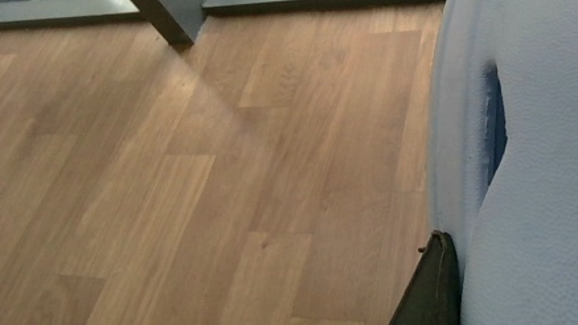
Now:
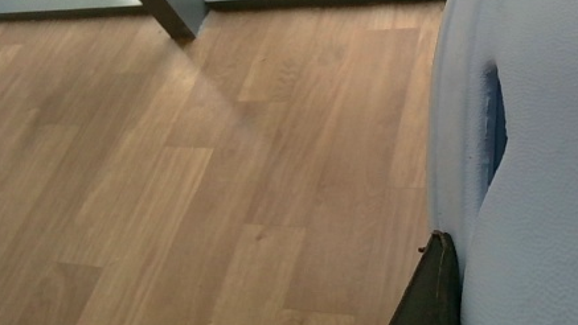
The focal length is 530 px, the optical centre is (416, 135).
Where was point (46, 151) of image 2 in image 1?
[45, 161]
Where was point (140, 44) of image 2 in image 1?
[138, 51]
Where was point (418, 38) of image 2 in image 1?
[420, 41]
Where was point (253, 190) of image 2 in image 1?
[257, 197]
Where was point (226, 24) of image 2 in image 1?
[225, 30]
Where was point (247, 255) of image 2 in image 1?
[253, 263]
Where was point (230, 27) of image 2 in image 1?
[229, 32]
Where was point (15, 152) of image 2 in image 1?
[12, 163]
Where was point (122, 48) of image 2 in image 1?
[119, 55]
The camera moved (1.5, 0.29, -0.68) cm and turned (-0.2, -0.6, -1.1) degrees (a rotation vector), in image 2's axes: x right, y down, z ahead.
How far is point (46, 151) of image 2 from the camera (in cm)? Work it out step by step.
Same point in image 1: (45, 161)
Lens distortion: small
With the camera's turn undone = (45, 161) rotated by (0.2, 0.6, 1.1) degrees = (53, 152)
Parallax in x = 53 - 46 = 7 px, too small to triangulate
Estimated depth: about 100.2 cm
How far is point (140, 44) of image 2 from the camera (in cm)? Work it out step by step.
Same point in image 1: (138, 51)
Lens distortion: small
With the camera's turn undone = (138, 51) rotated by (0.2, 0.6, 1.1) degrees = (147, 44)
Parallax in x = 147 - 140 = 7 px, too small to triangulate
Estimated depth: about 112.0 cm
